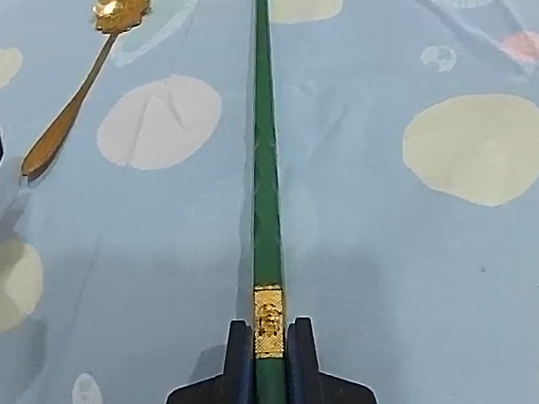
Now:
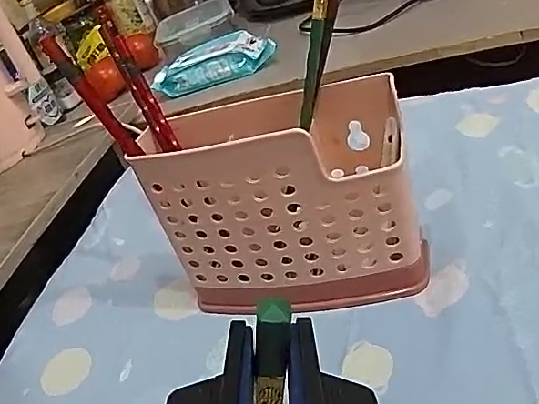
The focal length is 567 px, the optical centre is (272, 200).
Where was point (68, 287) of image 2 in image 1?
out of view
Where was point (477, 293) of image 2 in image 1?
out of view
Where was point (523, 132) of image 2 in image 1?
out of view
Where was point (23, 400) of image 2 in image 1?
out of view
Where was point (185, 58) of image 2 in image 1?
out of view
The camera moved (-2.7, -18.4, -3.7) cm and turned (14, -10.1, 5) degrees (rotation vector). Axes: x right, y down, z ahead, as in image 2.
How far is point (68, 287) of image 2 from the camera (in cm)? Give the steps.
Same point in image 1: out of view, so can't triangulate
Estimated depth ≈ 54.3 cm
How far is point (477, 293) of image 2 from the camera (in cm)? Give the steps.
Same point in image 1: out of view, so can't triangulate
Estimated depth ≈ 36.9 cm
